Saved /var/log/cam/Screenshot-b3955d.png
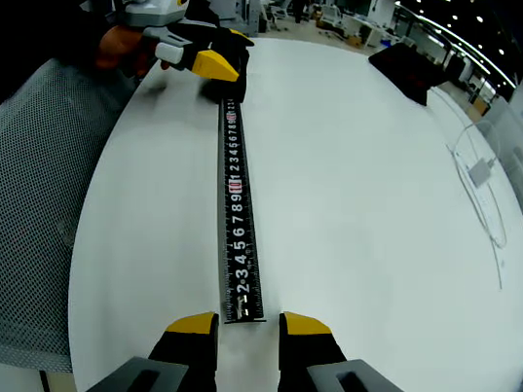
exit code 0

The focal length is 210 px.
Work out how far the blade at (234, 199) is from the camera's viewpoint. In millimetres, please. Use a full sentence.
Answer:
From the viewpoint of this photo, the blade at (234, 199) is 158 millimeters away.
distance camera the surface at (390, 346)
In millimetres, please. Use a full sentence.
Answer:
In this image, the depth of the surface at (390, 346) is roughly 113 millimeters.
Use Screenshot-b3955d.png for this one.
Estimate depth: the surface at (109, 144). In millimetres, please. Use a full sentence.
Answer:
The surface at (109, 144) sits 203 millimeters from the camera.
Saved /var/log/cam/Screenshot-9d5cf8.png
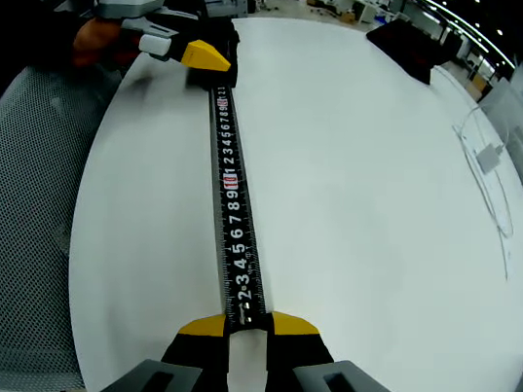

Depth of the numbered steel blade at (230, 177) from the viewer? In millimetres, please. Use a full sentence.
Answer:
The scene depth at the numbered steel blade at (230, 177) is 143 millimeters.
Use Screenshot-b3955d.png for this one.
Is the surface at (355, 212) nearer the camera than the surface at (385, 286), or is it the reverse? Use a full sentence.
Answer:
Out of the surface at (355, 212) and the surface at (385, 286), closest to the camera is the surface at (385, 286).
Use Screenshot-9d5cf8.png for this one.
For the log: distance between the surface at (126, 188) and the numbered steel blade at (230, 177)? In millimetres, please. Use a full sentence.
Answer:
The numbered steel blade at (230, 177) lies at a distance from the surface at (126, 188) of about 101 millimeters.
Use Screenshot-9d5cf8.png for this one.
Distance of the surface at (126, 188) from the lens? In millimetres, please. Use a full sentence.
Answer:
Relative to the camera, the surface at (126, 188) sits at a depth of 157 millimeters.
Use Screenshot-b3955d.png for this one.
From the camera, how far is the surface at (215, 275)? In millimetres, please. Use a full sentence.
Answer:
Looking through the camera, the surface at (215, 275) is about 138 millimeters away.
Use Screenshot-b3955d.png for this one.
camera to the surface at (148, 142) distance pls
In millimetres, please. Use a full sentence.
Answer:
From where the picture was taken, the surface at (148, 142) is about 205 millimeters away.
